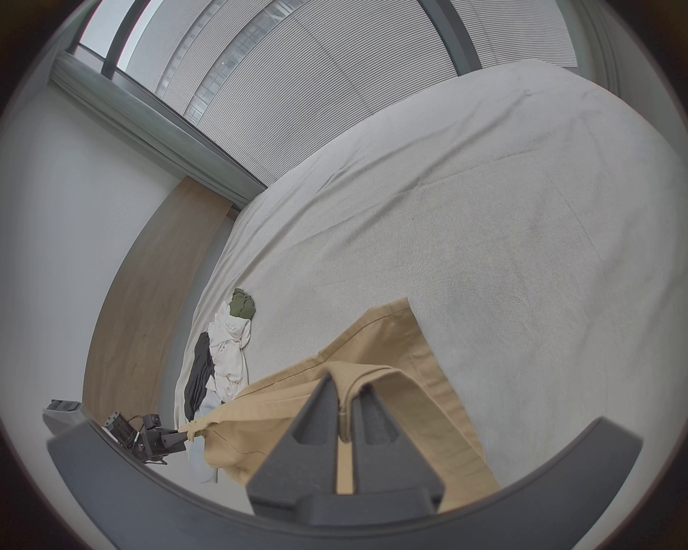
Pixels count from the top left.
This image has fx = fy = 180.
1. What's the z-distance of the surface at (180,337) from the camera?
About 0.723 metres.
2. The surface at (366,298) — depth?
About 0.271 metres.
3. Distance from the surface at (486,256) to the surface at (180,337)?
About 1.179 metres.
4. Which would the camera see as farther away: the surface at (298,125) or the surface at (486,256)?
The surface at (298,125).
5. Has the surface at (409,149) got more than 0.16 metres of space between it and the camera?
Yep.
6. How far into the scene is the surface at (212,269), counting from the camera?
About 0.986 metres.
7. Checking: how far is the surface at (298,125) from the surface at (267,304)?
About 0.967 metres.
